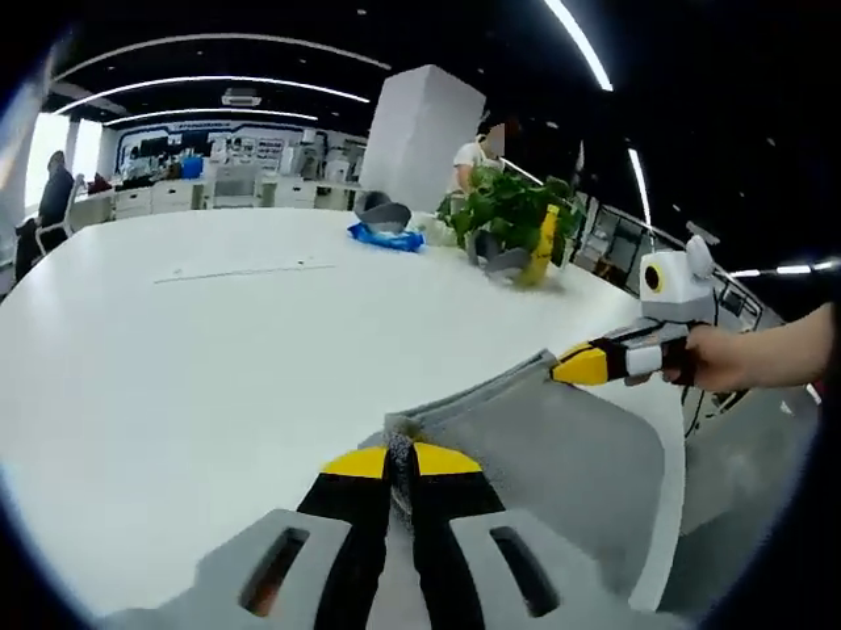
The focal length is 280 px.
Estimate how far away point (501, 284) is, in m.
0.58
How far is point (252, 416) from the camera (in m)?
0.15
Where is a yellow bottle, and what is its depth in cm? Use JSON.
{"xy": [532, 274], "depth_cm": 62.8}
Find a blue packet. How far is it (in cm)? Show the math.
Location: (408, 242)
Edge pixels: (348, 230), (423, 244)
Size in pixels = √((423 - 348)² + (244 - 230)²) = 76 px
True size ≈ 18.0 cm
Depth = focal length × true size / size in pixels = 280 × 18.0 / 76 = 66.3 cm
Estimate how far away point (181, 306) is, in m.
0.23
